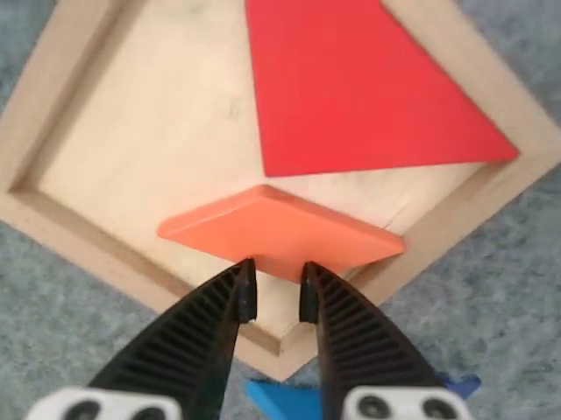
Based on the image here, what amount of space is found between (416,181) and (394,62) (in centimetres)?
3.9

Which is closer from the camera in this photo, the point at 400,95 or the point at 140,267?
the point at 400,95

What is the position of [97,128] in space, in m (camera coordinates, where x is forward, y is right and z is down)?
(0.124, -0.055, -0.024)

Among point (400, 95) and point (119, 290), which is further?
point (119, 290)

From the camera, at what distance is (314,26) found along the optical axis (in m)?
0.103

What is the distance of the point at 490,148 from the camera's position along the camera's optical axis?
0.115 meters

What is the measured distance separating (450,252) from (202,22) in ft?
0.338

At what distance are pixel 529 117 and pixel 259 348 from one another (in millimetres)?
115

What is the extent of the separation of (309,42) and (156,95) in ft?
0.156

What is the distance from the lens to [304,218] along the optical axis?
0.415ft

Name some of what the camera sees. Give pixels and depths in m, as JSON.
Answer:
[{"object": "tray floor", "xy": [150, 149], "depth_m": 0.126}, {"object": "red triangle", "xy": [350, 87], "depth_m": 0.110}]

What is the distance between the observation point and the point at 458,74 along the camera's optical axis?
0.105 metres

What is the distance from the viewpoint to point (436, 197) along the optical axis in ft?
0.424

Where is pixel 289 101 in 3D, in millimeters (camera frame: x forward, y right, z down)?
(112, 4, -29)

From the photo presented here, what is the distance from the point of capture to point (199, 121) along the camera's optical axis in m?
0.121

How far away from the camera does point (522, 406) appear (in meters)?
0.160

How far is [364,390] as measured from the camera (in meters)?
0.077
